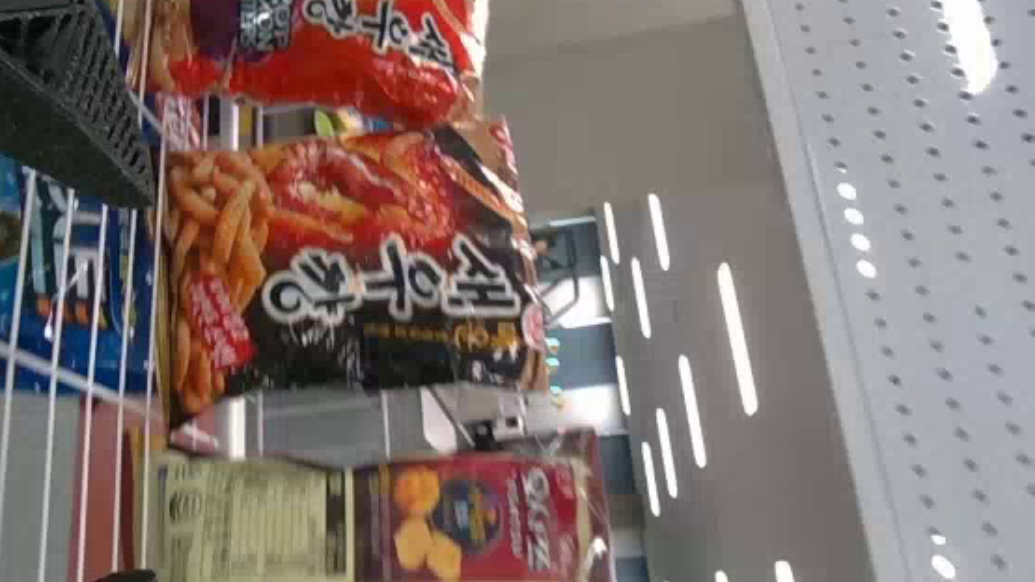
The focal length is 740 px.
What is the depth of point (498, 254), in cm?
39.7
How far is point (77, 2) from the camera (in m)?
0.121
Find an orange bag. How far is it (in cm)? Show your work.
Pixel: (373, 27)
Opposite edges: (153, 33), (485, 33)
Size in the image = 485 − 153 = 332 px
True size ≈ 19.4 cm
Depth = focal length × true size / size in the image = 740 × 19.4 / 332 = 43.2 cm
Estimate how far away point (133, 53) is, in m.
0.407
